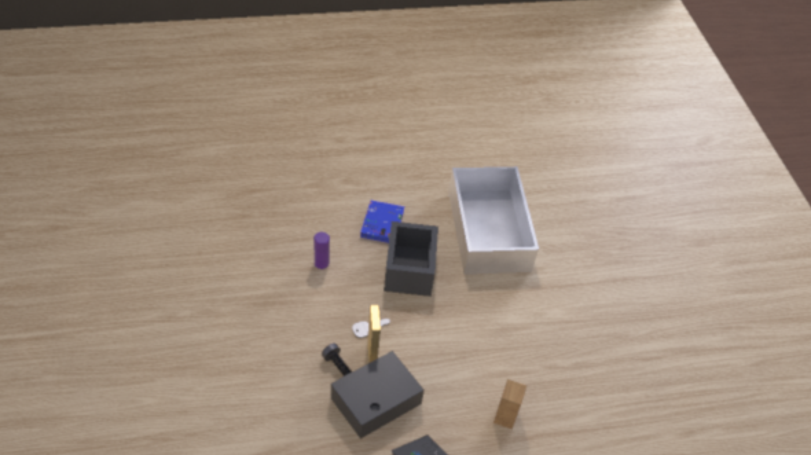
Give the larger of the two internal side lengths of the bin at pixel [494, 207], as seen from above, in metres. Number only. 0.14
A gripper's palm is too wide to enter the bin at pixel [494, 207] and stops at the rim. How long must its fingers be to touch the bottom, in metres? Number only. 0.04
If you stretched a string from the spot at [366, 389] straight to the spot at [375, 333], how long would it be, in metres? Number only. 0.06
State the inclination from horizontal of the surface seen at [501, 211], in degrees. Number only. 0
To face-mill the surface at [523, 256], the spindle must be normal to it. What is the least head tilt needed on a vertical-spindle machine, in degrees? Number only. 88
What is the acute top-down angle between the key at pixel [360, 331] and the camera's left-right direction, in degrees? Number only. 25
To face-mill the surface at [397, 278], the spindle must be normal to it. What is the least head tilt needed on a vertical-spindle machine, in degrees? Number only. 90
